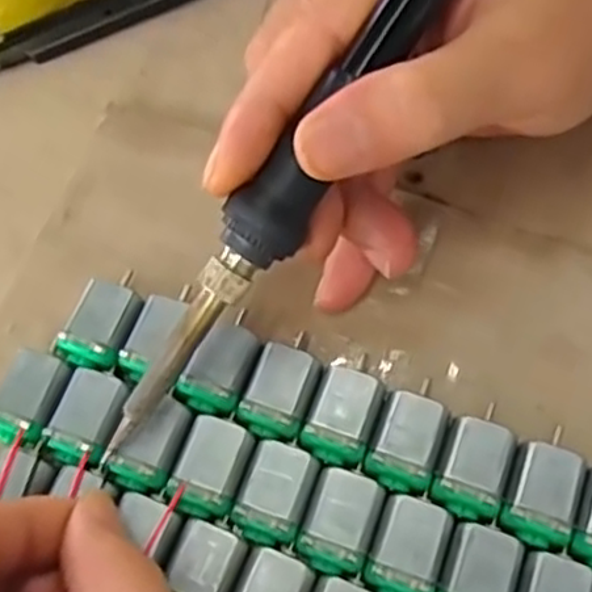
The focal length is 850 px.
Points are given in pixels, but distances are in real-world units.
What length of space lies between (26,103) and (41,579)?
17.1cm

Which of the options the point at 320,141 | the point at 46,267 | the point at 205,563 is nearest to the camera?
the point at 320,141

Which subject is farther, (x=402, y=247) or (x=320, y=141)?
(x=402, y=247)

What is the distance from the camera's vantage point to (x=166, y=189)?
284mm

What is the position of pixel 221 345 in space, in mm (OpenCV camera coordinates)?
(-22, 15, 248)

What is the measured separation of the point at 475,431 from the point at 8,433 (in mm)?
131

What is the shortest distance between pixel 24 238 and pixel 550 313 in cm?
17.2

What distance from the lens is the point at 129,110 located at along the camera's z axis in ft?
0.977

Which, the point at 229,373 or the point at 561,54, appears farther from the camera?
the point at 229,373

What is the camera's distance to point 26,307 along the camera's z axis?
0.270m

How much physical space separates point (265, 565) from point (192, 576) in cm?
1.9

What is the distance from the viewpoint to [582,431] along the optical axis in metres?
0.247

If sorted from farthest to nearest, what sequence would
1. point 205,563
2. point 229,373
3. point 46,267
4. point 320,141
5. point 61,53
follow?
point 61,53 > point 46,267 > point 229,373 > point 205,563 > point 320,141

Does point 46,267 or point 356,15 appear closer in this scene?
point 356,15

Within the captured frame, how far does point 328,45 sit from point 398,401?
0.098 meters

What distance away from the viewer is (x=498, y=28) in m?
0.203

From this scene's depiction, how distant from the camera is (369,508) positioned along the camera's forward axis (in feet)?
0.744

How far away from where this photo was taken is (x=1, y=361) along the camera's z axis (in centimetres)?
26.2

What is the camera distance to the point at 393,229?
9.38 inches

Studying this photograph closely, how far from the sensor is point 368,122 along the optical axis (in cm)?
19.7

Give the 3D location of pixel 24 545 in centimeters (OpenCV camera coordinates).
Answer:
(-6.3, 5.8, 19.7)

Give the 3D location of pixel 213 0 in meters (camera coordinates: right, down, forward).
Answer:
(-0.031, -0.110, 0.318)

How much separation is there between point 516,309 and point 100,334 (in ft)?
0.418
